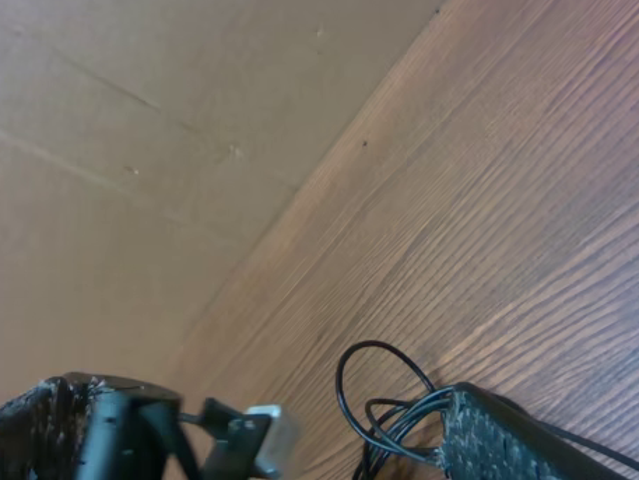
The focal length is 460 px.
estimated depth of the spot at pixel (x=242, y=56): 56.7 cm
the spot at pixel (x=51, y=256) depth beyond the spot at pixel (x=357, y=191): 11.5 cm
depth to the spot at pixel (x=495, y=170): 41.2 cm
estimated depth of the spot at pixel (x=269, y=118): 62.3 cm
